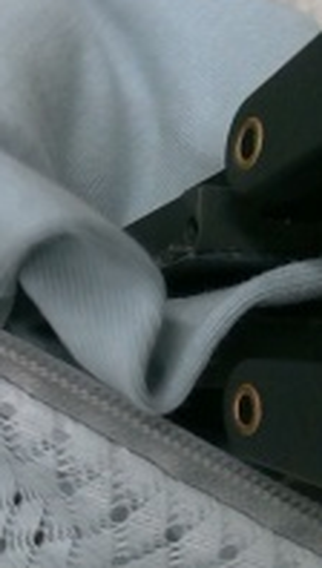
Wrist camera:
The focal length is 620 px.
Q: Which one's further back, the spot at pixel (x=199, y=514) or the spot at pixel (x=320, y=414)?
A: The spot at pixel (x=199, y=514)
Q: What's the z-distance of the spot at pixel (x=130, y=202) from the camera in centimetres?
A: About 10.5 centimetres
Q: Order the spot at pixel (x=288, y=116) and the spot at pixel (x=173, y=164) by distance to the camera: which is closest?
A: The spot at pixel (x=288, y=116)
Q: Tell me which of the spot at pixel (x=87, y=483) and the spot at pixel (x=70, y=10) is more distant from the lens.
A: The spot at pixel (x=70, y=10)
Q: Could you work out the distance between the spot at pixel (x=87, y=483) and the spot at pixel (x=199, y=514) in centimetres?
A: About 1.6 centimetres
